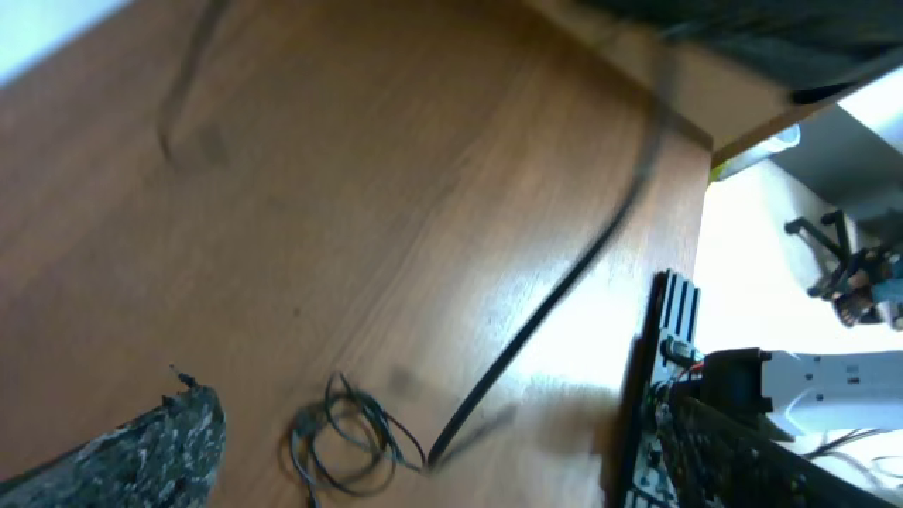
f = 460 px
**Question:** What move in the plane perpendicular to the gripper's axis makes the tool tip face the knot near (346, 438) head-on? Round it. Reply in plain English.
**Answer:** It needs 10cm left and 27cm down.

**Question:** How much approach distance remains between the fingertips and the knot near (346, 438)? Round it. Reply in plain English.
**Answer:** About 23cm.

